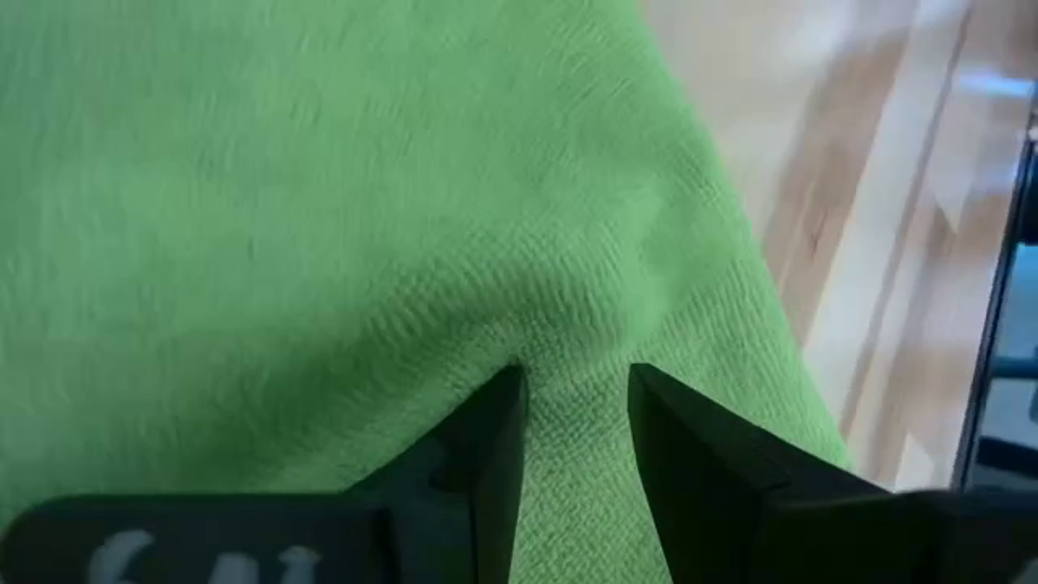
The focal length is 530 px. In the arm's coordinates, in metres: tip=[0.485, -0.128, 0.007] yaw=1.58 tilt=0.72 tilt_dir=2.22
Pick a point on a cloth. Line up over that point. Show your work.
Cloth: at (566, 351)
Going straight down, the gripper lands at: (566, 388)
Error right in the picture: about 0.000 m
Error up in the picture: about 0.008 m
Picture right, in the arm's axes = (cos(yaw), sin(yaw)) = (cos(1.58), sin(1.58)) = (-0.009, 1.000)
Picture up, in the arm's axes = (-sin(yaw), cos(yaw)) = (-1.000, -0.009)
Move = error right * picture right + error up * picture up = 0.000 * (-0.009, 1.000) + 0.008 * (-1.000, -0.009) = (-0.008, 0.000) m
Target = tip + move = (0.485, -0.128) + (-0.008, 0.000) = (0.477, -0.128) m
Distance to move = sqrt((-0.008)^2 + 0.000^2) = 0.008 m
Lined up to begin with (within 0.02 m)? 0.008 < 0.02, so yes
